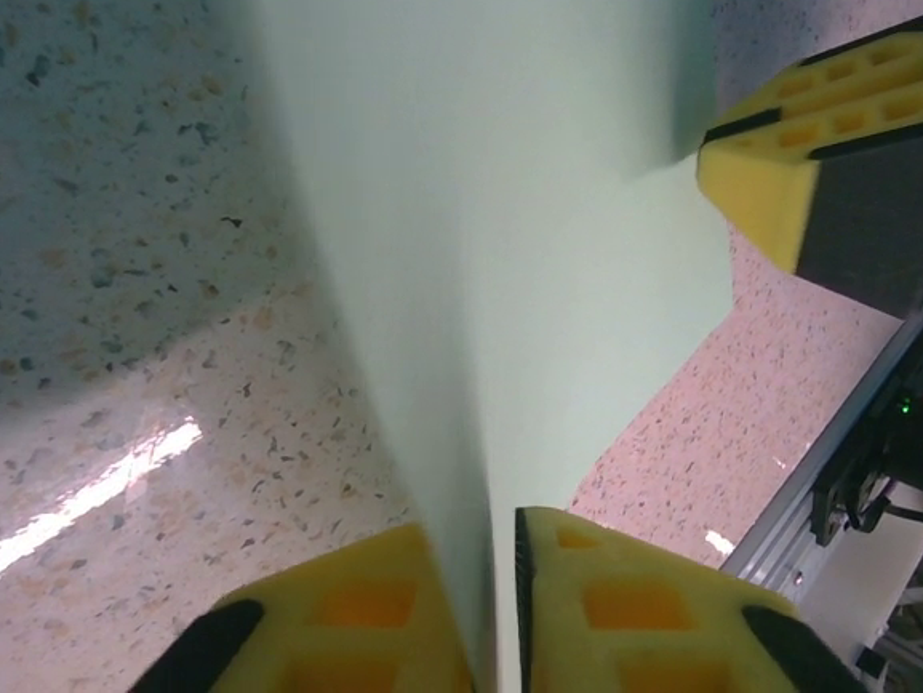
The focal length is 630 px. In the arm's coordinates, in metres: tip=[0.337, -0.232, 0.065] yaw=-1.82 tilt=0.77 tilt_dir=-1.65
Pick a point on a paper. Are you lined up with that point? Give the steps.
Paper: pixel (487, 92)
Going straight down, the gripper lands at: (324, 406)
Offset right in the picture ≈ 0.044 m
Offset up in the picture ≈ 0.061 m
Picture right, in the arm's axes = (cos(yaw), sin(yaw)) = (cos(-1.82), sin(-1.82)) = (-0.247, -0.969)
Picture up, in the arm's axes = (-sin(yaw), cos(yaw)) = (0.969, -0.247)
Move = offset right * picture right + offset up * picture up = 0.044 * (-0.247, -0.969) + 0.061 * (0.969, -0.247) = (0.048, -0.058) m
Target = tip + move = (0.337, -0.232) + (0.048, -0.058) = (0.385, -0.290) m
Distance to move = sqrt(0.048^2 + (-0.058)^2) = 0.075 m
Lined up (within 0.02 m)? 0.075 >= 0.02, so no
